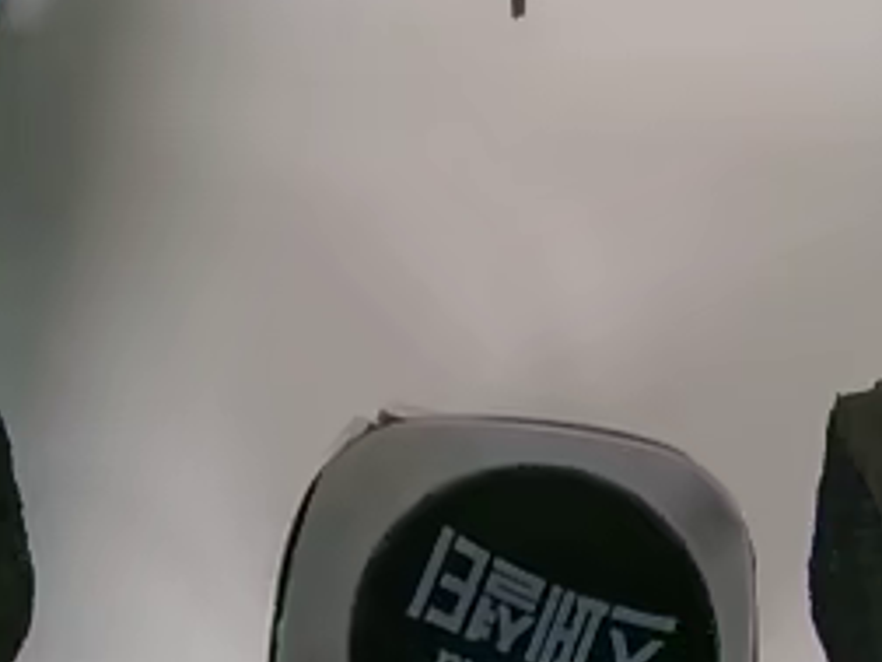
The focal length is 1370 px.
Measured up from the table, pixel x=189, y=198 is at 0.0 cm.
